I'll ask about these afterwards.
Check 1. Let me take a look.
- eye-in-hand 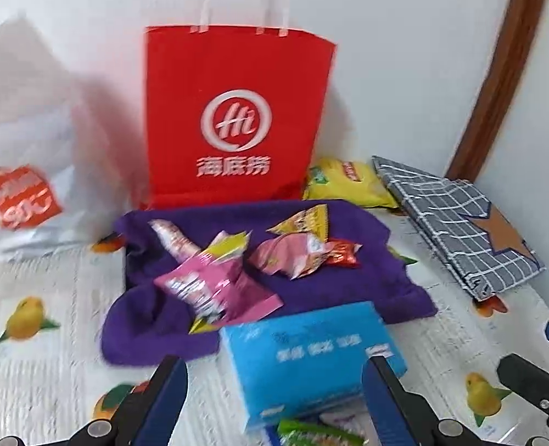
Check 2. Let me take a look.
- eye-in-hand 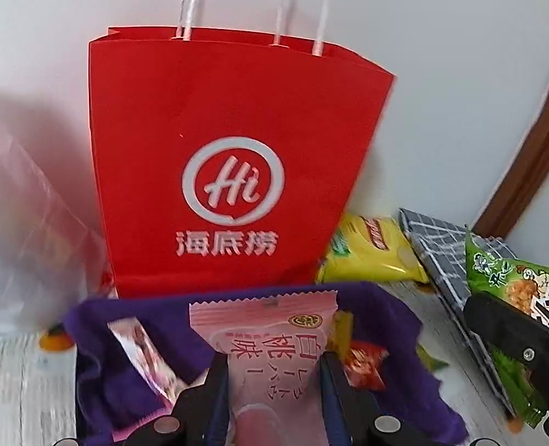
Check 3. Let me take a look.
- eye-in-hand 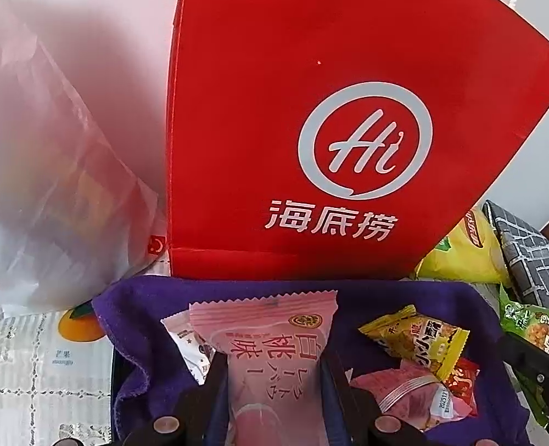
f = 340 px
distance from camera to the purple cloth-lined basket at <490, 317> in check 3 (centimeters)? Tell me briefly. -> 28.7 centimetres.
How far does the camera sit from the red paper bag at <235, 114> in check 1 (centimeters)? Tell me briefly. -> Estimated at 40.5 centimetres.
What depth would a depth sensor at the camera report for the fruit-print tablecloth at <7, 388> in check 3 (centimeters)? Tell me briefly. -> 16.8 centimetres or so.
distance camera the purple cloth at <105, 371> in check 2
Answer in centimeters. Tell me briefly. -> Roughly 25.4 centimetres.
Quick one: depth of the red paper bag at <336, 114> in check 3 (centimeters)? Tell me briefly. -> I'd estimate 17.2 centimetres.
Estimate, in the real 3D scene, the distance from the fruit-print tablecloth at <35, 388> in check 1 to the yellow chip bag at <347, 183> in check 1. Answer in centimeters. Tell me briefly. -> Around 53.3 centimetres, point to point.
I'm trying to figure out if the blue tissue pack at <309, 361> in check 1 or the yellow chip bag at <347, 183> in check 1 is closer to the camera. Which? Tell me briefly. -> The blue tissue pack, I think.
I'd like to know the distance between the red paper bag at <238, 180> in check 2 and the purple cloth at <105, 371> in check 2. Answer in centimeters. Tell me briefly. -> Approximately 20.6 centimetres.
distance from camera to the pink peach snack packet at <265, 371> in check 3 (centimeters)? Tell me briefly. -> I'd estimate 9.7 centimetres.
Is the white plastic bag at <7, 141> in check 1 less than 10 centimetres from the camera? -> No.
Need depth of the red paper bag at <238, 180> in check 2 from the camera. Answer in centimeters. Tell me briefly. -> I'd say 27.5 centimetres.
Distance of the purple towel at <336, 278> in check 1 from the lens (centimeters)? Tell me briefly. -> It's 42.0 centimetres away.
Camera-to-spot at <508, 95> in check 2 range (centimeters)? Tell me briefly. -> Close to 43.3 centimetres.
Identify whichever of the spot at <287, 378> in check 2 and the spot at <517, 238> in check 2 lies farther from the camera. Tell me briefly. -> It's the spot at <517, 238> in check 2.
